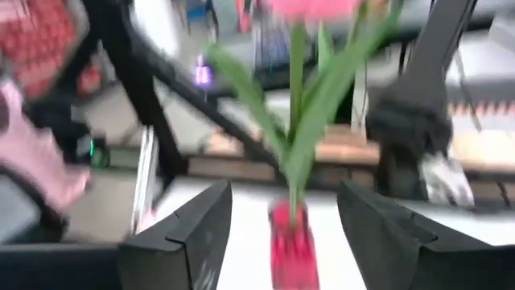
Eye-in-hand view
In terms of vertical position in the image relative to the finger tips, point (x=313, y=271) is further down.
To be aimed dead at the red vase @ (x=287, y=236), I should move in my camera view down.
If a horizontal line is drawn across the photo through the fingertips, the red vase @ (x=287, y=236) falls below it.
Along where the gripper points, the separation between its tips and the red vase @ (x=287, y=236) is 11 cm.
